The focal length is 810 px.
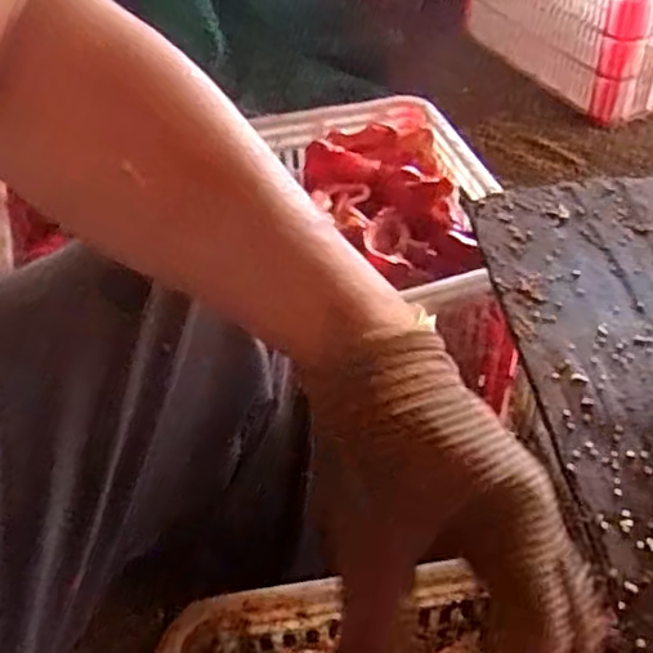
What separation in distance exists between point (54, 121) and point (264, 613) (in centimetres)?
34.9

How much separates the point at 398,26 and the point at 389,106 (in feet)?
2.745

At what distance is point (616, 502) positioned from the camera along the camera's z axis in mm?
514

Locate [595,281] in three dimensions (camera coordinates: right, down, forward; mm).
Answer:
(226, -38, 657)

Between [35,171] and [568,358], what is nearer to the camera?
[35,171]

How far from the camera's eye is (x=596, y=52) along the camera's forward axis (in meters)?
1.396

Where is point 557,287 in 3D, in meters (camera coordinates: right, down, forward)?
(0.191, -0.032, 0.653)

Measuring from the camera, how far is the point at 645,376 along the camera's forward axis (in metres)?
0.587

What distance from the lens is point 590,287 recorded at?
652 mm

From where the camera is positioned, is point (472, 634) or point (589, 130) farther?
point (589, 130)

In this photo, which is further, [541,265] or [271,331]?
[541,265]

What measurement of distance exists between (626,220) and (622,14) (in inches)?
30.75

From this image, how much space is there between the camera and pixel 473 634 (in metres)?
0.607

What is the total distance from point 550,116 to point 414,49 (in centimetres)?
34.1

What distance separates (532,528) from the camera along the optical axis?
0.896 feet

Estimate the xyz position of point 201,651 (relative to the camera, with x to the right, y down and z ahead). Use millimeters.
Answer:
(-83, 221, 576)

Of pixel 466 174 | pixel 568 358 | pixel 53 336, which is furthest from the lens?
pixel 466 174

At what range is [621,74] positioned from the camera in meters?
1.393

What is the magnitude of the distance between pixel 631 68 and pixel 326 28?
2.234ft

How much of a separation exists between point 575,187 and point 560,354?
8.40 inches

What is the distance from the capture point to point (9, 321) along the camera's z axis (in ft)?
1.672

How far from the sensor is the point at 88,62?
0.363 metres

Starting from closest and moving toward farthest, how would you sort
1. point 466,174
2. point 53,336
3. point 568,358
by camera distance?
1. point 53,336
2. point 568,358
3. point 466,174
